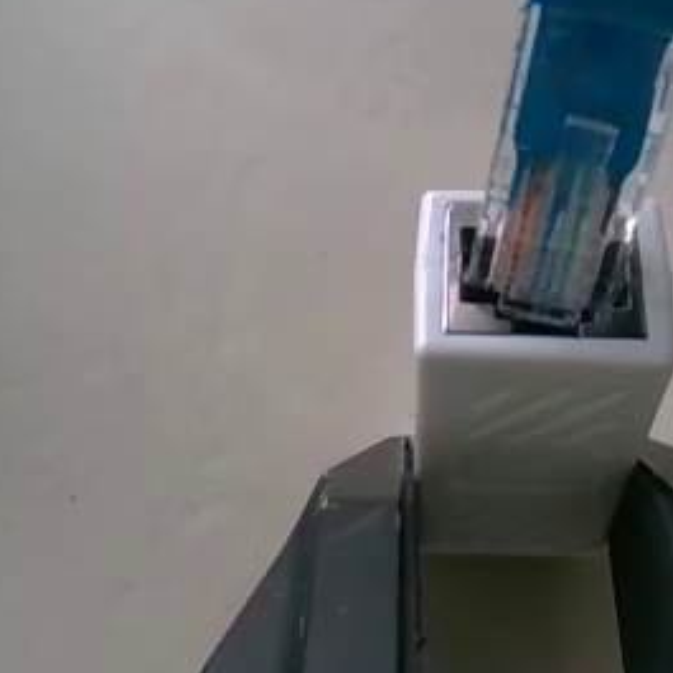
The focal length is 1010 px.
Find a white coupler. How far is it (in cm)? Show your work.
Location: (542, 377)
Edges: (418, 372), (672, 375)
Size in pixels = √((672 - 418)² + (375 - 372)²) = 254 px
Actual size ≈ 2.0 cm
Depth = focal length · actual size / size in pixels = 1010 · 2.0 / 254 = 8.0 cm
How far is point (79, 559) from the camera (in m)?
0.104
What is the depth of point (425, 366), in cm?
7.7
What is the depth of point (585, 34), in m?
0.068
